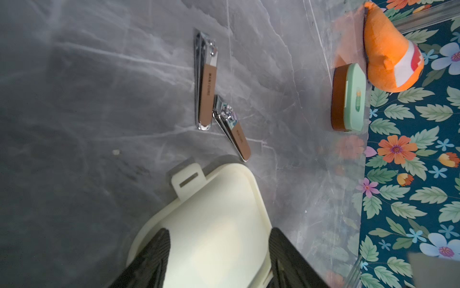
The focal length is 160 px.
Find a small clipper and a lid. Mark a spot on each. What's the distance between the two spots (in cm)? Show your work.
Small clipper: at (224, 114), depth ≈ 12.1 cm
Lid: at (355, 90), depth ≈ 28.1 cm
Gap across the image ≈ 24.2 cm
Depth gap = 28.1 - 12.1 = 16.0 cm
Distance = √(gap across the image² + depth gap²) = √(24.2² + 16.0²) = 29.0 cm
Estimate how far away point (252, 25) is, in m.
0.142
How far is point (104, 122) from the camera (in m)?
0.079
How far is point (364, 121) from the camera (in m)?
0.504
